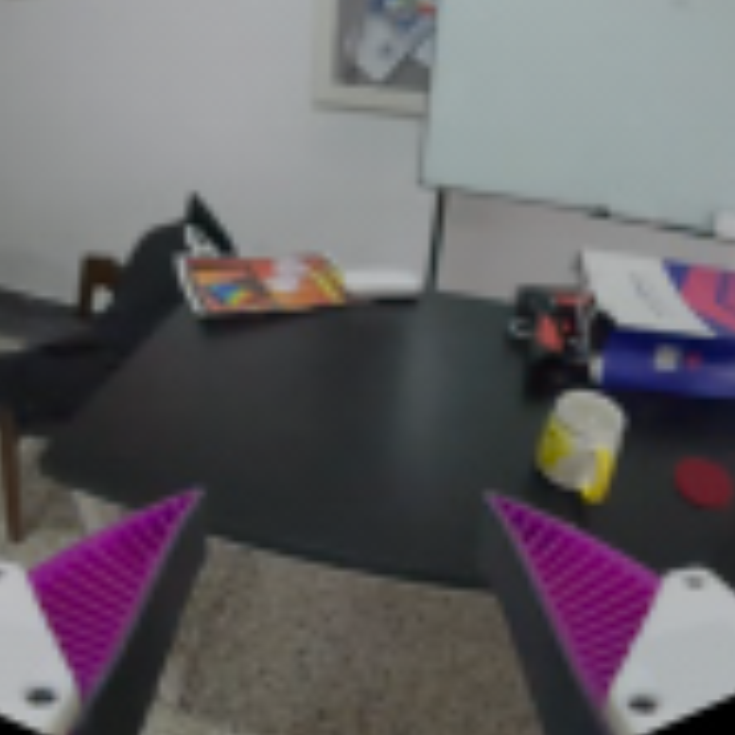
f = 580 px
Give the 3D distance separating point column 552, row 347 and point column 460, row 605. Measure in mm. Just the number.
881
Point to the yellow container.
column 586, row 446
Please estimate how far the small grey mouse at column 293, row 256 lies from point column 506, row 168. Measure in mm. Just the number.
small grey mouse not visible
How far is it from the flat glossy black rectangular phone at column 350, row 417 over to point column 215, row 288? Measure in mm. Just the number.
flat glossy black rectangular phone not visible
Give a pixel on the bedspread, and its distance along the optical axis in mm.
not in frame
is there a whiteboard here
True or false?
true
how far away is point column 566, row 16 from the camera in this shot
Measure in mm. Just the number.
1005
